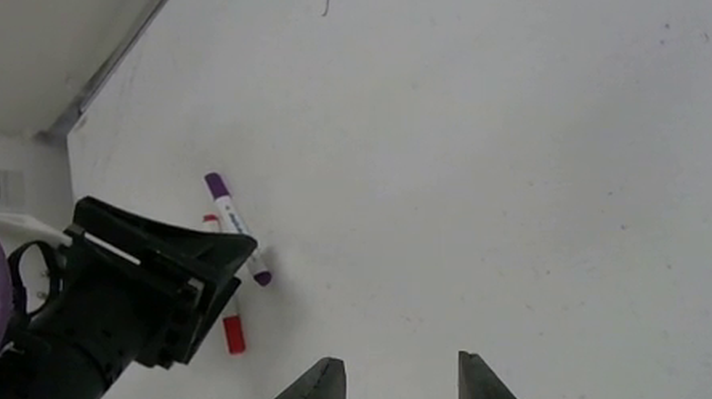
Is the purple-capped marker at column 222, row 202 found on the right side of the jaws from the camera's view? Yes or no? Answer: No.
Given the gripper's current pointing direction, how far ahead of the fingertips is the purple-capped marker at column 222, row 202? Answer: 310 millimeters.
